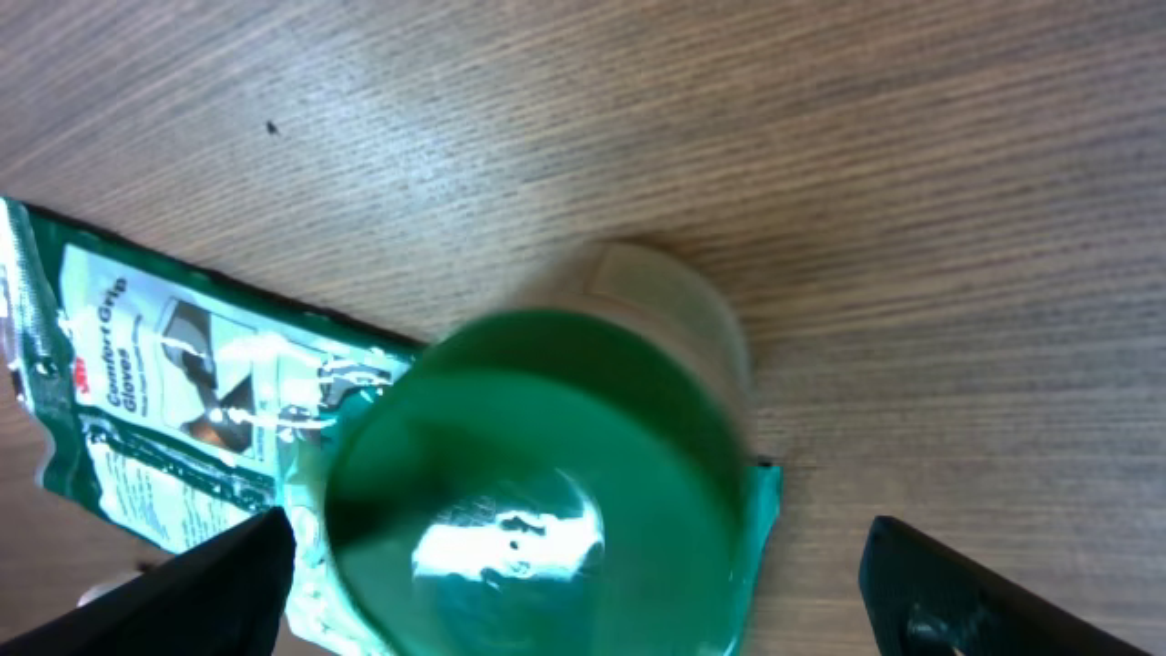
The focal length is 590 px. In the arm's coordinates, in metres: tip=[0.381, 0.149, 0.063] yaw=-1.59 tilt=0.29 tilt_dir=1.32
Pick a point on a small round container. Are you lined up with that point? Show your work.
Small round container: at (536, 498)
Where the gripper would land: (576, 542)
Gap right in the image ≈ -0.003 m
Gap up in the image ≈ 0.016 m
Image right, in the arm's axes = (cos(yaw), sin(yaw)) = (cos(-1.59), sin(-1.59)) = (-0.019, -1.000)
Image up, in the arm's axes = (-sin(yaw), cos(yaw)) = (1.000, -0.019)
Move = gap right × image right + gap up × image up = -0.003 × (-0.019, -1.000) + 0.016 × (1.000, -0.019) = (0.016, 0.003) m
Goal = tip + move = (0.381, 0.149) + (0.016, 0.003) = (0.397, 0.152) m
Distance to move = √(0.016² + 0.003²) = 0.016 m
Lined up (within 0.02 m)? 0.016 < 0.02, so yes
